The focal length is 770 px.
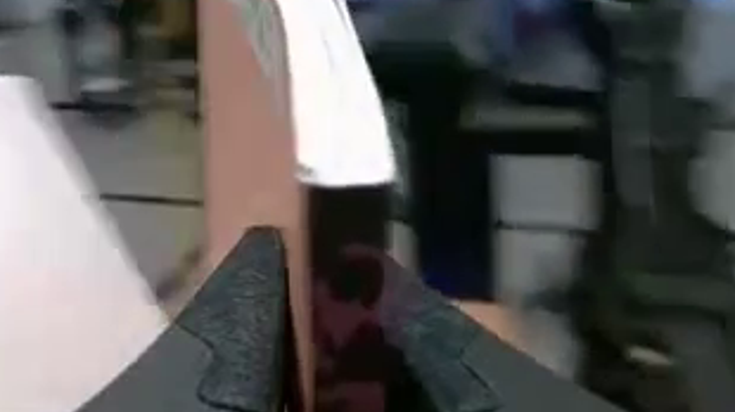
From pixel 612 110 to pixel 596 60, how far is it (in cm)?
4.5

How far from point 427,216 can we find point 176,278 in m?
1.652

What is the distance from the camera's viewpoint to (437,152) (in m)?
1.086

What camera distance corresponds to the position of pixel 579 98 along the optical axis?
1033mm

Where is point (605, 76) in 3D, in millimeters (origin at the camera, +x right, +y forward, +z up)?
(188, 650, 106)

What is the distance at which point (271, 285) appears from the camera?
3.35 inches

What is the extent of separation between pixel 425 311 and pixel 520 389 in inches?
0.67

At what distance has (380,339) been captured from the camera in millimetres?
71

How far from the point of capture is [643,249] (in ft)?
2.185

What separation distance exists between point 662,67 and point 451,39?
0.405m

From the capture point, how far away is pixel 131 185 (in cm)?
332.6

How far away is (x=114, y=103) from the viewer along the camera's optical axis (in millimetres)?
4275

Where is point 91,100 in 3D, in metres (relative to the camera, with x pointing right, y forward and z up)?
(-1.603, 4.239, 0.606)

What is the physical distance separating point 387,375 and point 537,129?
0.985 m

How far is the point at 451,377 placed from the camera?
0.068m

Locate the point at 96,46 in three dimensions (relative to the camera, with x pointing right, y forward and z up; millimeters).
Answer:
(-1568, 4199, 920)

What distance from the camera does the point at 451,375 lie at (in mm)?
69
